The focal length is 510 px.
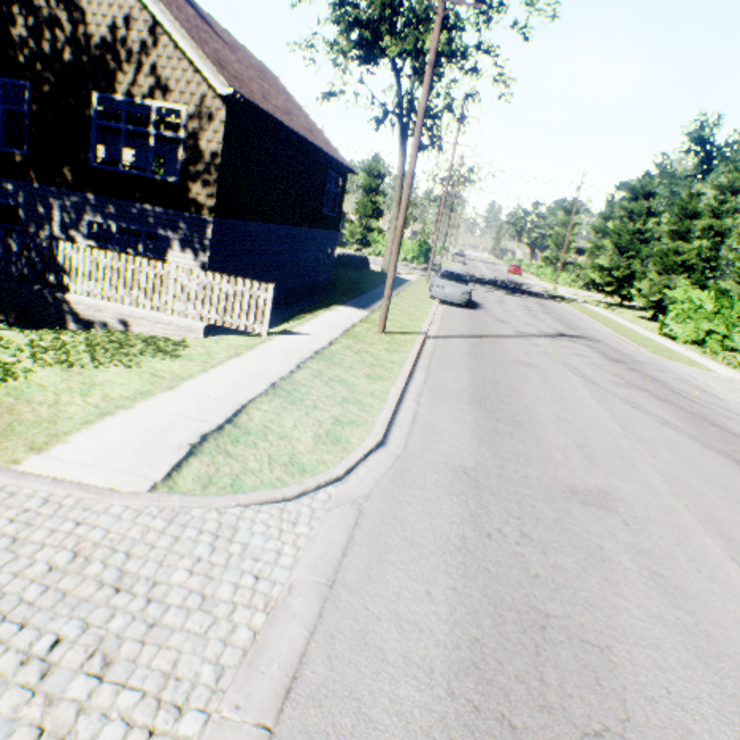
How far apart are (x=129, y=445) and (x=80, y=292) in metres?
8.71

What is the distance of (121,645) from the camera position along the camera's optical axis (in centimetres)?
355

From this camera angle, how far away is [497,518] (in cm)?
608

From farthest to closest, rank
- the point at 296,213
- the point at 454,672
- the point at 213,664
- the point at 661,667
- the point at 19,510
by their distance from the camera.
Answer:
the point at 296,213 → the point at 19,510 → the point at 661,667 → the point at 454,672 → the point at 213,664

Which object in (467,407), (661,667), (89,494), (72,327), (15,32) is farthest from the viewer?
(15,32)

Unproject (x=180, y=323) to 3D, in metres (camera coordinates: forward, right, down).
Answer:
(12.39, -4.64, -1.19)

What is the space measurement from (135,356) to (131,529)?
536 cm

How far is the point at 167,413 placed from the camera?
697 centimetres

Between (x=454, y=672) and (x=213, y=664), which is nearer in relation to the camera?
(x=213, y=664)

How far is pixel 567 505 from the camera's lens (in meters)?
6.74

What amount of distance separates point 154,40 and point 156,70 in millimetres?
777

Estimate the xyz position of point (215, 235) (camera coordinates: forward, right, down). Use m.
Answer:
(14.61, -4.53, -3.97)

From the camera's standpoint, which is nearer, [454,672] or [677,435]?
[454,672]

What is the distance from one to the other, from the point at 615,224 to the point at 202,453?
46673mm

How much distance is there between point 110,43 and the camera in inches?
534

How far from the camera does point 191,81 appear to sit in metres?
13.4

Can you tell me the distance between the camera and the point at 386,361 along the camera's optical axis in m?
11.8

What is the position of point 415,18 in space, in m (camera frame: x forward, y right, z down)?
(28.73, 2.71, -21.10)

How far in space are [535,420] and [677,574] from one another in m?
4.44

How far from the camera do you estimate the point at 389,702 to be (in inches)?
139

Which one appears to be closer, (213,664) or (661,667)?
(213,664)

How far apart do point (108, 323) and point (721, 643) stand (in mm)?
13119

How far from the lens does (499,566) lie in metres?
5.20
